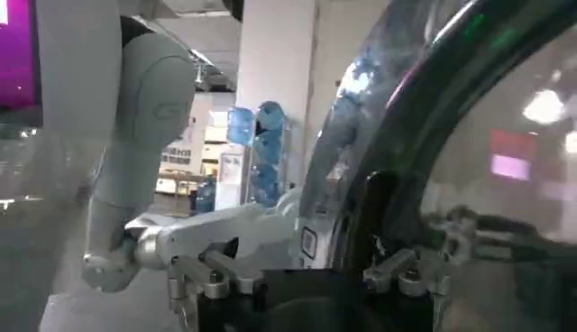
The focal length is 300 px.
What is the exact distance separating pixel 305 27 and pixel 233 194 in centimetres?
209.2

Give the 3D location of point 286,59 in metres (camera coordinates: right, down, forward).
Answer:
(-0.067, -1.276, 3.405)

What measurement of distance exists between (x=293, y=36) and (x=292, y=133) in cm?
110.1

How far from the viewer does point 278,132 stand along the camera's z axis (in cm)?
325.5

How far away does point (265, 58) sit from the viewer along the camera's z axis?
345.2 centimetres

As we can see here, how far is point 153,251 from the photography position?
16.68 inches

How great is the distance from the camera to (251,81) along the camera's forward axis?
3.494 m

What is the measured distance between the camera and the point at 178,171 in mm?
3276

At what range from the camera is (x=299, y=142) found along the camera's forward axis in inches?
135.21

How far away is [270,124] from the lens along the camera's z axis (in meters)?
3.212

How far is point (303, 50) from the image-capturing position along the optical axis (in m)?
3.365

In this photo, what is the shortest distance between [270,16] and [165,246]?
3544 millimetres

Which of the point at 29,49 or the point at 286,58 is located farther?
the point at 286,58

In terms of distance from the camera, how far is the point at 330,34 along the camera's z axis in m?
3.311

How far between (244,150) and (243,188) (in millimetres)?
458

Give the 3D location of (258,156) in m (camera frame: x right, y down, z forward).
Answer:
(-0.380, -0.173, 3.372)

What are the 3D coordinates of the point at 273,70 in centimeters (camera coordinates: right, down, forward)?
(-21.3, -116.2, 343.7)

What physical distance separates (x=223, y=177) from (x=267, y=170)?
634mm

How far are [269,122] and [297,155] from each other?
0.524 metres
